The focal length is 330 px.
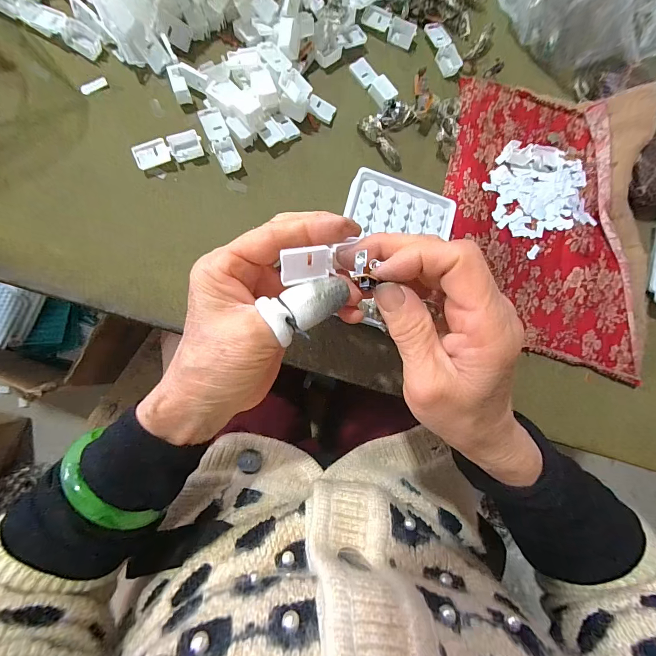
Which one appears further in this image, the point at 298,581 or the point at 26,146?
the point at 26,146

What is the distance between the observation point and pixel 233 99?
0.293m

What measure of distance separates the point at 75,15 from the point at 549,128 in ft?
1.522

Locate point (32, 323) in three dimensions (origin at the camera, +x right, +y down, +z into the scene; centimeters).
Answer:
(-66.7, -1.0, 75.5)

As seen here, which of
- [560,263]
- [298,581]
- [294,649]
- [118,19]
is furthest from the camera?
[560,263]

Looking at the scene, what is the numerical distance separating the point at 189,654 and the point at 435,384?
161mm

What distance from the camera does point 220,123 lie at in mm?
296

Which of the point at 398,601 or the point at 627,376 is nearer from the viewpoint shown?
the point at 398,601

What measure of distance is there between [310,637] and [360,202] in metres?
0.290

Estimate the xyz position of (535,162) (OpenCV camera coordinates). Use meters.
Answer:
(0.213, -0.169, 0.343)

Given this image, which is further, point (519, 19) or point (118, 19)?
point (519, 19)

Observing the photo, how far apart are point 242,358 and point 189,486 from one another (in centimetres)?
20.2

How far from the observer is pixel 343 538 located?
20.9 cm

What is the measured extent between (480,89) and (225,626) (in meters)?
0.477

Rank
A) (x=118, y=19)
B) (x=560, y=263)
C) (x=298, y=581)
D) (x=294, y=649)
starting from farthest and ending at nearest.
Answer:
1. (x=560, y=263)
2. (x=118, y=19)
3. (x=298, y=581)
4. (x=294, y=649)

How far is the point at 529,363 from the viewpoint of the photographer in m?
0.328

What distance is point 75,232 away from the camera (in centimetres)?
27.7

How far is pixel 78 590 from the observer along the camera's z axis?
214 mm

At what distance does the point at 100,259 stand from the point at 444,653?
1.104 feet

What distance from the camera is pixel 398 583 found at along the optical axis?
0.170 metres

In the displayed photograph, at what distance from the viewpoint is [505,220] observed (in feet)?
1.093

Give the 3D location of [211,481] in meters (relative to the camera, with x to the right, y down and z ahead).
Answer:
(-0.106, 0.141, 0.306)

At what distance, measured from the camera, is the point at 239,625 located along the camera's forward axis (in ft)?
0.506
